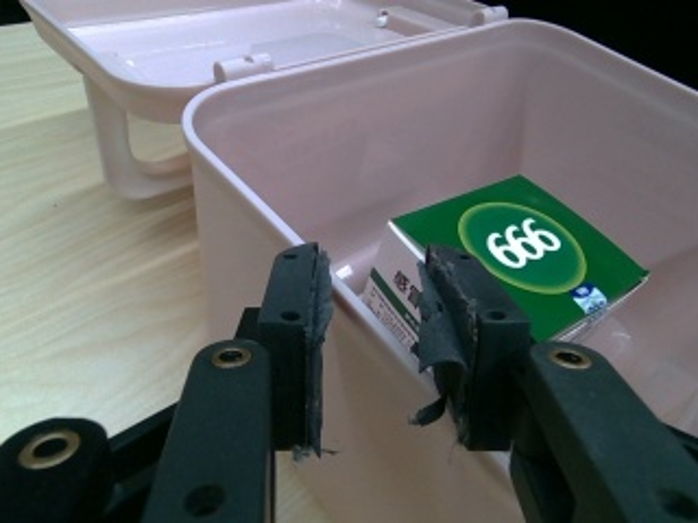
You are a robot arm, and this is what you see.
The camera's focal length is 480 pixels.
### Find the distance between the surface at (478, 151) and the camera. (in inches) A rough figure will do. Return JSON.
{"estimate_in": 11}

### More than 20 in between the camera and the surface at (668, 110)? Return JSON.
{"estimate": false}

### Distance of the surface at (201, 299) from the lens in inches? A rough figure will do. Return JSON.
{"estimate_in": 10}

